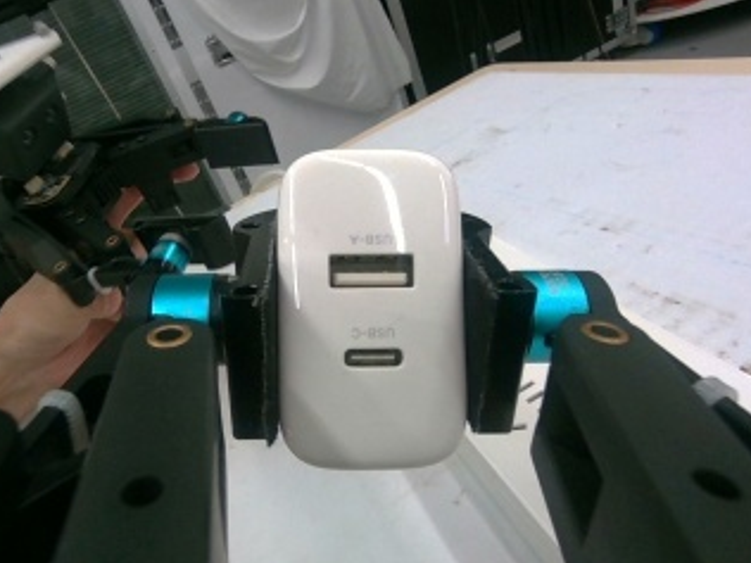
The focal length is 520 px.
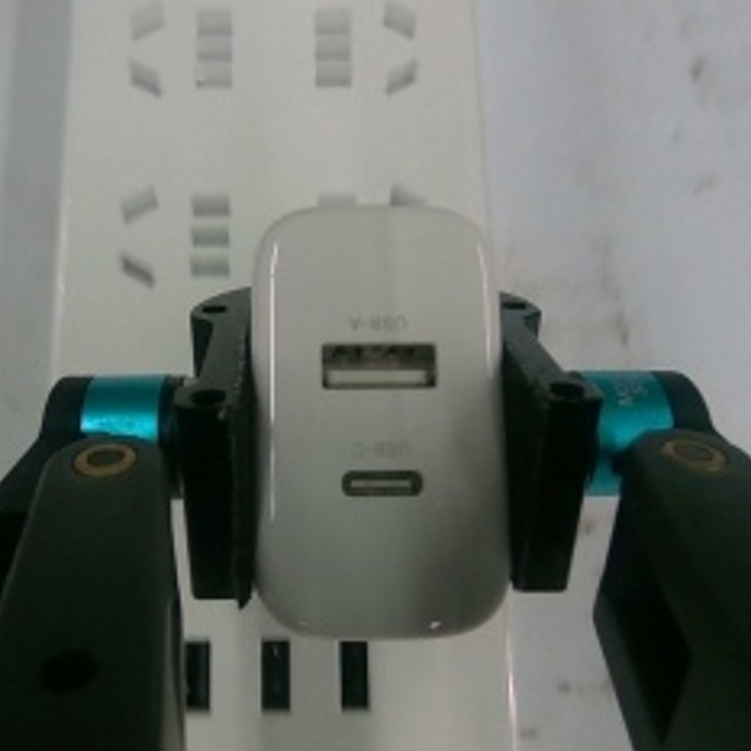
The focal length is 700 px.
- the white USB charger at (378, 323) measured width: 0.033 metres
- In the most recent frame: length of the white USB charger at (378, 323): 0.059 metres
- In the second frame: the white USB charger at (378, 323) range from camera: 0.096 metres
